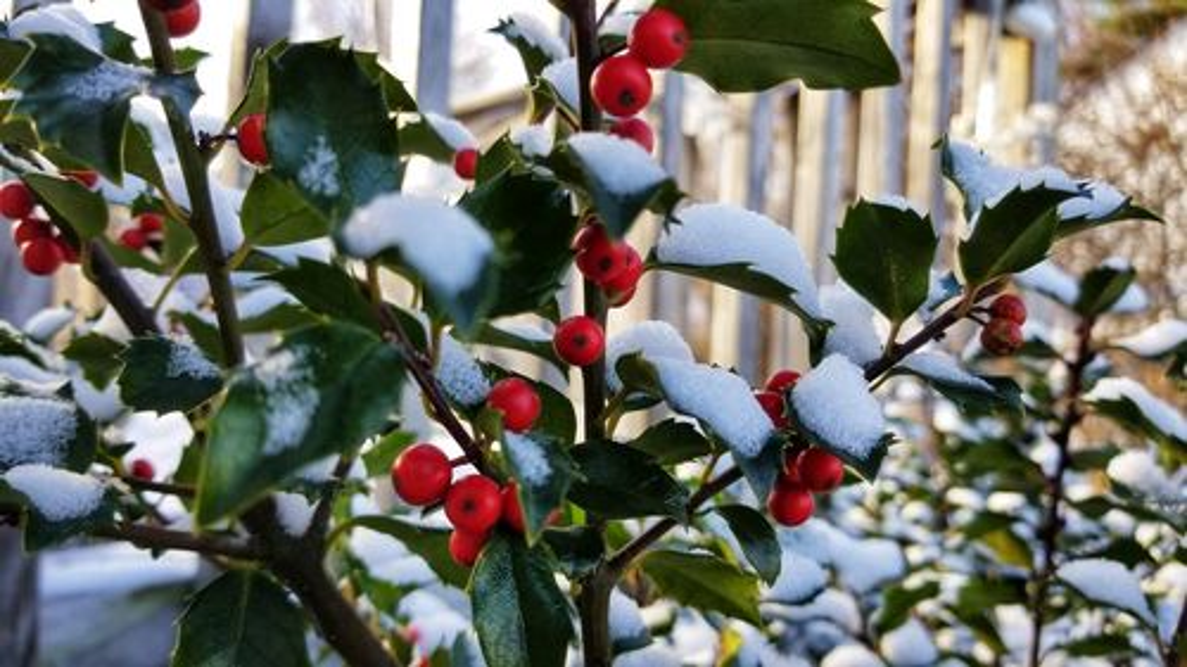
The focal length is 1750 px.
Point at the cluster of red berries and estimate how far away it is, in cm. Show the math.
Pixel: (635, 77)
Edges: (611, 131), (668, 10)
Apparent size = √((668 - 611)² + (131 - 10)²) = 134 px
Actual size ≈ 2.3 cm
Distance = focal length · actual size / apparent size = 1750 · 2.3 / 134 = 30.0 cm
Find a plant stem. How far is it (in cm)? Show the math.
Pixel: (1057, 485)
Edges: (1031, 665), (1086, 319)
Apparent size = √((1086 - 1031)² + (665 - 319)²) = 350 px
Actual size ≈ 10.9 cm
Distance = focal length · actual size / apparent size = 1750 · 10.9 / 350 = 54.5 cm
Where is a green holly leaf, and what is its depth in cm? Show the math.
Pixel: (295, 414)
Edges: (195, 511), (385, 342)
Apparent size = √((385 - 195)² + (511 - 342)²) = 254 px
Actual size ≈ 3.5 cm
Distance = focal length · actual size / apparent size = 1750 · 3.5 / 254 = 24.1 cm
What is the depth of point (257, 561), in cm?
37.5
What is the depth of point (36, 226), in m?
0.411
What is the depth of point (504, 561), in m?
0.310
